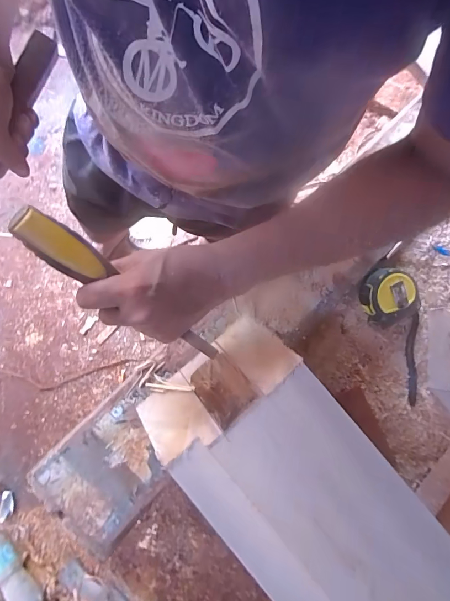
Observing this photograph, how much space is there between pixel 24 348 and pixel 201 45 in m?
1.220

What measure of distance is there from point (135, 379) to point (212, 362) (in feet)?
0.313

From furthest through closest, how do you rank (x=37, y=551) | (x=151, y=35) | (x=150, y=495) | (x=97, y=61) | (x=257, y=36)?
(x=37, y=551) → (x=150, y=495) → (x=97, y=61) → (x=151, y=35) → (x=257, y=36)

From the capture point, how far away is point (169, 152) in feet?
1.091

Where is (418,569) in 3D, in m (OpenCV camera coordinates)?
(0.186, 0.258, 0.351)

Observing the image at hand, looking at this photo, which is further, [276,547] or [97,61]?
[276,547]

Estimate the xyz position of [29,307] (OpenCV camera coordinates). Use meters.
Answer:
(-0.678, 0.023, 1.206)

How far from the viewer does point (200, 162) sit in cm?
33.9

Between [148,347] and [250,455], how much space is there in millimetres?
915

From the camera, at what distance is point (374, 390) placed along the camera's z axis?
0.474 m

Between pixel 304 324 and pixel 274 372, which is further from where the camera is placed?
pixel 304 324

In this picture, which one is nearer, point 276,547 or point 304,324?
point 276,547

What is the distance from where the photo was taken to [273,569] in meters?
0.359

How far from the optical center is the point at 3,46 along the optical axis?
0.324 metres

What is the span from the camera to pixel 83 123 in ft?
1.544

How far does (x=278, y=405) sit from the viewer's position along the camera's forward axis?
1.201 feet

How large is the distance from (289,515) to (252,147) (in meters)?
0.359

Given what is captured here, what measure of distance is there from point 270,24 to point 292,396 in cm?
31.1

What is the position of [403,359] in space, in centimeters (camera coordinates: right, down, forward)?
(24.1, 8.0, 48.2)

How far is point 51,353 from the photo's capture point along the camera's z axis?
119.7cm

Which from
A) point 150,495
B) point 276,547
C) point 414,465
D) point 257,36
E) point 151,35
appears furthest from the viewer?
point 414,465

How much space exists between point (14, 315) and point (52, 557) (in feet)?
2.598

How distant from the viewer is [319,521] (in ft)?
1.200
